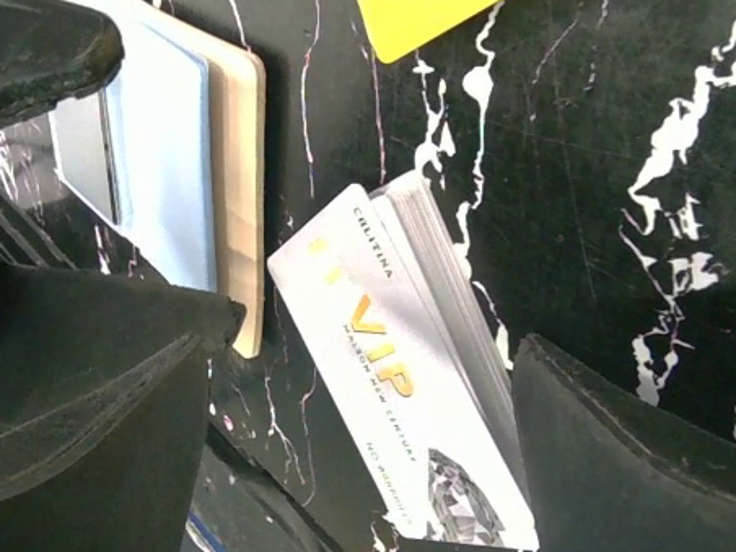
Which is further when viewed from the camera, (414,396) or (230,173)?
(230,173)

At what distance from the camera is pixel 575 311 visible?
14.0 centimetres

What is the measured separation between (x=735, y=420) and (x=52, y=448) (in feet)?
0.353

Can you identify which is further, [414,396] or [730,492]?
[414,396]

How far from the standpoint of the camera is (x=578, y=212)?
0.131 metres

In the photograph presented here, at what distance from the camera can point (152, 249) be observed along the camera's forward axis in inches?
10.59

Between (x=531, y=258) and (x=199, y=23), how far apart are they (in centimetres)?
12.7

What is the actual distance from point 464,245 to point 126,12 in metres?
0.141

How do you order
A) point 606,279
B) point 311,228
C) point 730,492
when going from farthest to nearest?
1. point 311,228
2. point 606,279
3. point 730,492

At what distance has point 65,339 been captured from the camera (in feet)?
0.630

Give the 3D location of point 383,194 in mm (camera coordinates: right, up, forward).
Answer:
(3, 18, 155)

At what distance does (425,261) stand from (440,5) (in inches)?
2.12

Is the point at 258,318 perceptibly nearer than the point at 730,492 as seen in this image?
No

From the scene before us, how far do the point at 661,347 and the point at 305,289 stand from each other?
0.094 m

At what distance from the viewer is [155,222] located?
0.255 m

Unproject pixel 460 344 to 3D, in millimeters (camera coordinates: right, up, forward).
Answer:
(20, -15, 154)

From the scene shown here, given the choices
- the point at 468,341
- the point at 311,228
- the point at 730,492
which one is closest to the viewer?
the point at 730,492

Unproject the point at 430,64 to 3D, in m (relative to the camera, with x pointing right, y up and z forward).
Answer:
(0.013, 0.044, 0.146)

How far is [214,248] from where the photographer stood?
0.727 feet

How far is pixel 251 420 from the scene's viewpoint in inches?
10.77

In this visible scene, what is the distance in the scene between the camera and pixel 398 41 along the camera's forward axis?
135 mm

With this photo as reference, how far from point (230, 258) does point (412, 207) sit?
92 millimetres

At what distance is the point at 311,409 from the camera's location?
0.236 meters
